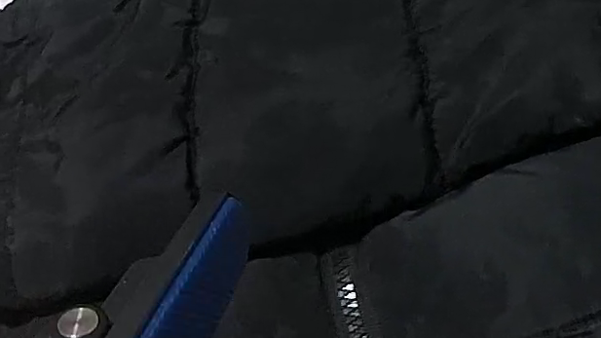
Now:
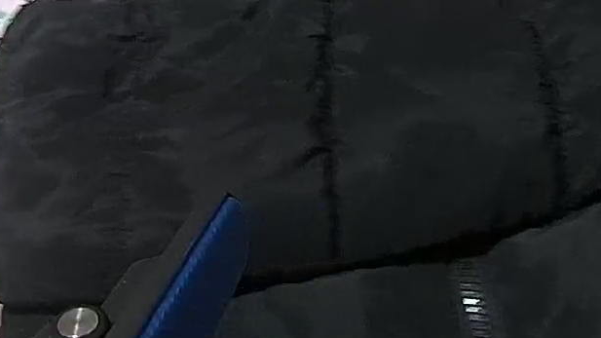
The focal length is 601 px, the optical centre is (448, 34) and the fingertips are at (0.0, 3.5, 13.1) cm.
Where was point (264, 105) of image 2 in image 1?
[126, 99]
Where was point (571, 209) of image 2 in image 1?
[448, 188]
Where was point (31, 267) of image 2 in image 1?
out of view
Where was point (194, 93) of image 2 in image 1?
[71, 92]
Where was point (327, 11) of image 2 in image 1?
out of view
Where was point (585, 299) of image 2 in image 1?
[465, 288]
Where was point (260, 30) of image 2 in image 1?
[131, 22]
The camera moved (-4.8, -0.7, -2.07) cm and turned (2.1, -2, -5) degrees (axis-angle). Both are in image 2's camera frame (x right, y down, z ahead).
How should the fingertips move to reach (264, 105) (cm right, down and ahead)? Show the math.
In image 1: (126, 99)
Lens distortion: too large to triangulate
Depth ≈ 25.2 cm
Right of the camera ≈ -8.0 cm
Down from the camera ≈ 3.1 cm
From the fingertips = (right, down, depth) - fingertips = (-8.0, 3.1, 25.2) - (0.0, 3.5, 13.1) = (-8.0, -0.4, 12.1) cm
Would the fingertips close on that exact spot? no
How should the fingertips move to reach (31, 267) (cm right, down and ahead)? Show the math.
In image 1: out of view, so can't triangulate
Depth ≈ 20.9 cm
Right of the camera ≈ -18.9 cm
Down from the camera ≈ 10.6 cm
From the fingertips = (right, down, depth) - fingertips = (-18.9, 10.6, 20.9) - (0.0, 3.5, 13.1) = (-18.9, 7.1, 7.8) cm
Would the fingertips close on that exact spot? no
